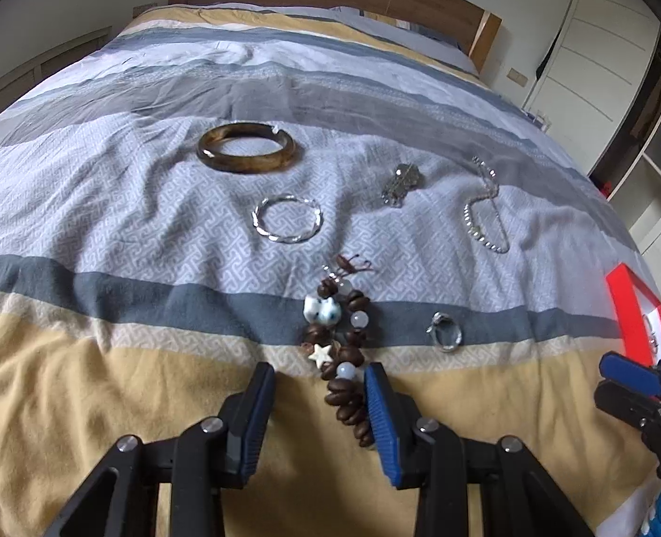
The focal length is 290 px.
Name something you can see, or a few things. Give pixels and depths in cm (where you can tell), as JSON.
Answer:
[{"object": "bead necklace", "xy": [485, 212]}, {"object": "small ring", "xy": [445, 335]}, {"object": "brown bangle", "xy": [247, 152]}, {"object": "beaded bracelet", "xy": [343, 350]}, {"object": "bed cover", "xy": [88, 402], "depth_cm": 7.4}, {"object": "watch", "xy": [401, 184], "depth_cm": 21.9}]

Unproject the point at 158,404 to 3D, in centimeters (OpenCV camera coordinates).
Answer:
(-6.6, 5.1, 8.7)

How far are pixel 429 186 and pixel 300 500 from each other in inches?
9.29

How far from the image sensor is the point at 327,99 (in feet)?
1.000

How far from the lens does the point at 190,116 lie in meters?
0.221

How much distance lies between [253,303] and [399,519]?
0.372 ft

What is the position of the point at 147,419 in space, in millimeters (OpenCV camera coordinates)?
(-68, 55, 82)

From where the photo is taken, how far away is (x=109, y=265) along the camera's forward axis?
11.7cm

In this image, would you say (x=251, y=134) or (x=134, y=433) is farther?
(x=251, y=134)

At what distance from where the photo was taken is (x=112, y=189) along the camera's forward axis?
0.147m

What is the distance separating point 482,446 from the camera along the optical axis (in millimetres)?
64

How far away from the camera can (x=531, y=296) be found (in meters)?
0.183

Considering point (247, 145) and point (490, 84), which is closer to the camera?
point (247, 145)

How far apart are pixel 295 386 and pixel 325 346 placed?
0.85 inches

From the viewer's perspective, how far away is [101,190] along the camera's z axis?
0.475ft

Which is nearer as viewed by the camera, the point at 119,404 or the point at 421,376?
the point at 119,404

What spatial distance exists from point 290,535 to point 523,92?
2373 mm

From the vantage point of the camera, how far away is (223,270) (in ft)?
0.441
